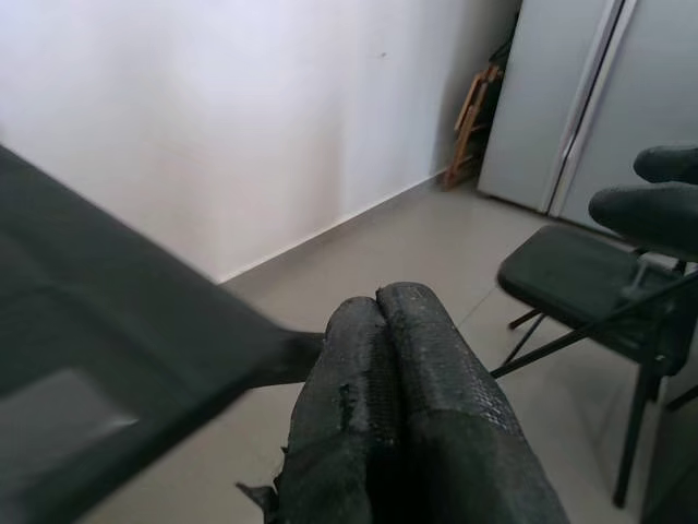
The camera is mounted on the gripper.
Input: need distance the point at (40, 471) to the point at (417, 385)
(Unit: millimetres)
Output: Somewhere around 203 millimetres.
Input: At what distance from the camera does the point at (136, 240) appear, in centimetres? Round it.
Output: That's 35 centimetres.
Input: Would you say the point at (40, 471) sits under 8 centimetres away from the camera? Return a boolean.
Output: False
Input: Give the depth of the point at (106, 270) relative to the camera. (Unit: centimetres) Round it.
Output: Its depth is about 31 centimetres.
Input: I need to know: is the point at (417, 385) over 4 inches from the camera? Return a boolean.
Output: False
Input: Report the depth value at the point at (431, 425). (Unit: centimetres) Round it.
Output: Roughly 6 centimetres.
